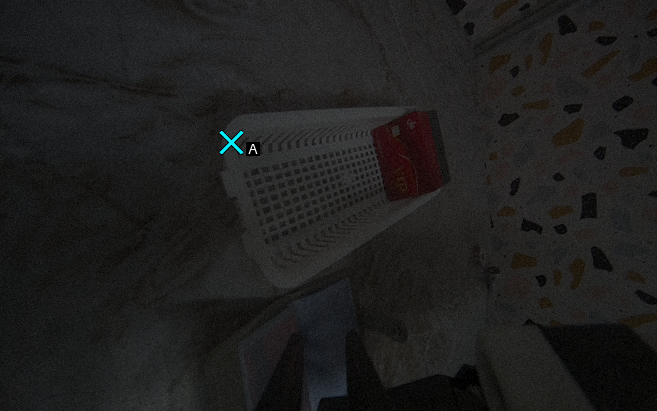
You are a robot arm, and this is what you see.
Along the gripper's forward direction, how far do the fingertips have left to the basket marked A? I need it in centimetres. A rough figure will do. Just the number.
7

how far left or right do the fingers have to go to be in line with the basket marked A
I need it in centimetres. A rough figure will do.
left by 5

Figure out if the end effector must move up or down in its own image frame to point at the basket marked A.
up

